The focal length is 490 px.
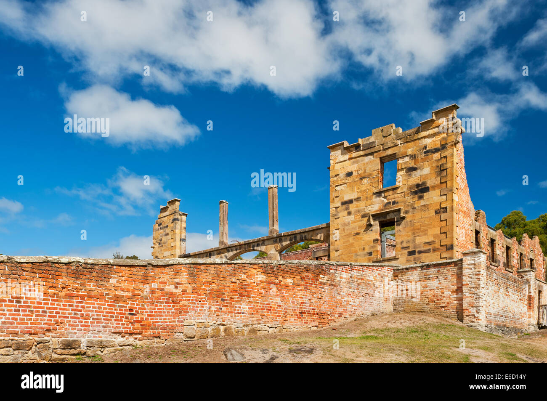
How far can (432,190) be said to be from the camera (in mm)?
19750

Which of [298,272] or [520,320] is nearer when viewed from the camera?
[298,272]

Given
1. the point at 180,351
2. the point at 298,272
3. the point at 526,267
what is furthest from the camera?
the point at 526,267

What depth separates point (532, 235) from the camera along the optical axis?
39.9 meters

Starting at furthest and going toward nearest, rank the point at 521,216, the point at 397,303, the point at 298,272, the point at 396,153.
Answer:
the point at 521,216 → the point at 396,153 → the point at 397,303 → the point at 298,272

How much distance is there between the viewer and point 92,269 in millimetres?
10484

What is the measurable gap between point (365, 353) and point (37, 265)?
23.0 feet

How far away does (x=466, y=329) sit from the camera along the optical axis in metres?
15.2

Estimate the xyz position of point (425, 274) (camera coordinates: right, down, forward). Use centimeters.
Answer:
(539, 264, 1747)

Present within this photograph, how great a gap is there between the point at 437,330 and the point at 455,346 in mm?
2239

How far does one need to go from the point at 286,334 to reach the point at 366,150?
37.3ft

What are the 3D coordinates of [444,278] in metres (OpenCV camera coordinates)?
(5.89, 2.68, 16.94)

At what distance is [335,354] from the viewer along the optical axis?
1043cm

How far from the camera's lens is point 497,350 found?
1211cm

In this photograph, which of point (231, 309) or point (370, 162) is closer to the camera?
point (231, 309)

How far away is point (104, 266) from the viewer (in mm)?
10680

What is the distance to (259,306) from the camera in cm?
1328

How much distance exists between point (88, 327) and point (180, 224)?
2298 cm

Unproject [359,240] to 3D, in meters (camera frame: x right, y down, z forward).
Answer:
(3.79, 1.77, 21.75)

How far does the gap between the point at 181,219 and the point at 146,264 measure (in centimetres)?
2205

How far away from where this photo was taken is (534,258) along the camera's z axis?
3366 cm
